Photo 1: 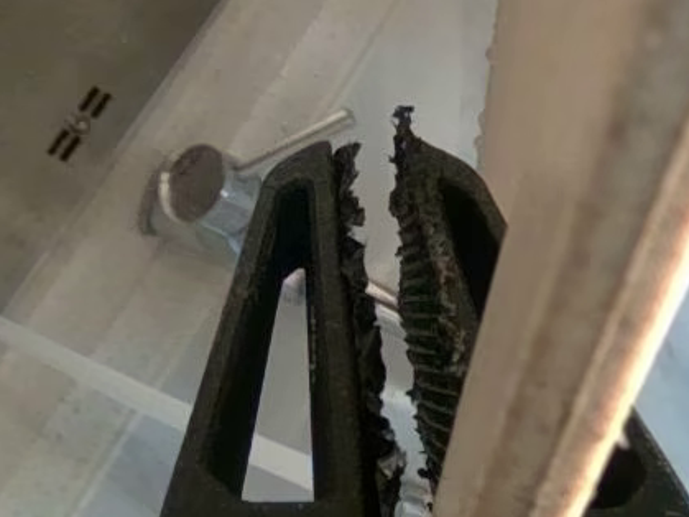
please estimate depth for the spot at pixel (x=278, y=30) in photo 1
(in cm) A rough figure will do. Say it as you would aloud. sixty-seven centimetres
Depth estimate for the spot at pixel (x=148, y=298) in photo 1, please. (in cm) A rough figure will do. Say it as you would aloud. sixty-three centimetres
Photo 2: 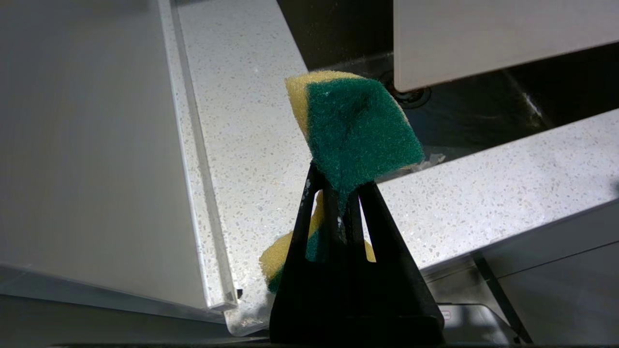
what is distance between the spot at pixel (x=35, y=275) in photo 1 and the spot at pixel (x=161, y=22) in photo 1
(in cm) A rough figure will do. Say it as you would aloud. seventeen centimetres
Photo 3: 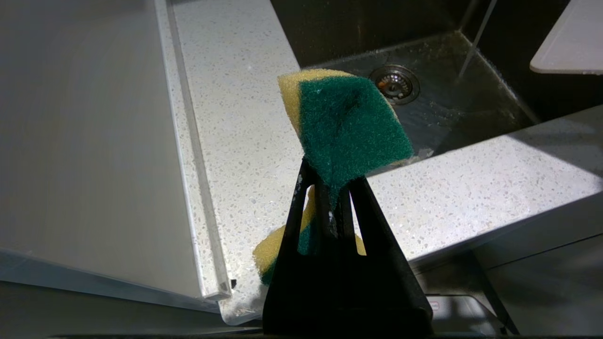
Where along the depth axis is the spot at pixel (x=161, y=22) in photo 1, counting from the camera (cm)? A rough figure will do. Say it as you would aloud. sixty-three centimetres
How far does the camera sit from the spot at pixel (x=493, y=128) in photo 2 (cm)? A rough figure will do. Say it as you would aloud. sixty-five centimetres
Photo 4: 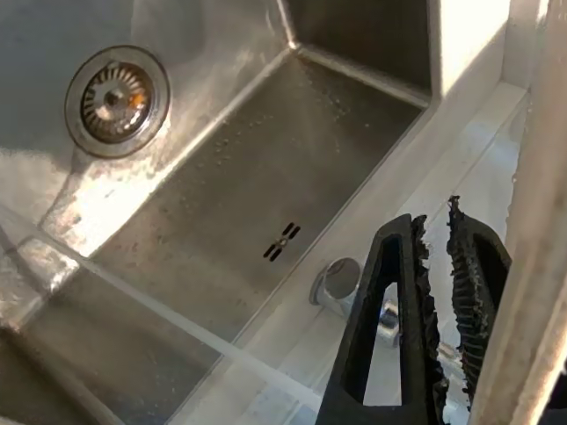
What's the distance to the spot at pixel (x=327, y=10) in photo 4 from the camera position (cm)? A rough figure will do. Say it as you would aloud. sixty-seven centimetres
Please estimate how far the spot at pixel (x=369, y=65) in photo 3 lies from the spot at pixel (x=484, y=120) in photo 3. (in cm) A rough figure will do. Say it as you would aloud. twenty-nine centimetres
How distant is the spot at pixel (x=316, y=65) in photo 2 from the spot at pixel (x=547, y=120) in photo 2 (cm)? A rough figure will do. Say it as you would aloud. fifty-one centimetres
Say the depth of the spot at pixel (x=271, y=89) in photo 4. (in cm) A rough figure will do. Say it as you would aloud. seventy-three centimetres
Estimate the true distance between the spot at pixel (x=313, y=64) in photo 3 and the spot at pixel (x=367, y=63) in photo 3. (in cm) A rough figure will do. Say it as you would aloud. thirteen centimetres
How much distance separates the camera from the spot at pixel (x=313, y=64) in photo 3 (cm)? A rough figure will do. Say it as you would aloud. seventy-two centimetres
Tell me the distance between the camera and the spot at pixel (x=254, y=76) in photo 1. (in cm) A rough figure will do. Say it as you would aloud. sixty-seven centimetres
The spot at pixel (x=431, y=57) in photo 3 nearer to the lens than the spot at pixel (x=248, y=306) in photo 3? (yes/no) no
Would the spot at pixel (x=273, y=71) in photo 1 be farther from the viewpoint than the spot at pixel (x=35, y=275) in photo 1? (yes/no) yes
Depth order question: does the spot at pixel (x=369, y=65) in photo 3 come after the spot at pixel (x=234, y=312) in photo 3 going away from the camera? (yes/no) yes
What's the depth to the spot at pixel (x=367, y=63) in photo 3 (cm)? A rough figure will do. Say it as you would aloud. seventy-four centimetres
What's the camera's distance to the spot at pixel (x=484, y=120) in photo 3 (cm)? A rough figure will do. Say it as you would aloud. sixty-six centimetres
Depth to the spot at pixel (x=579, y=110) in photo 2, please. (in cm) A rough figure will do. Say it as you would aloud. sixty centimetres
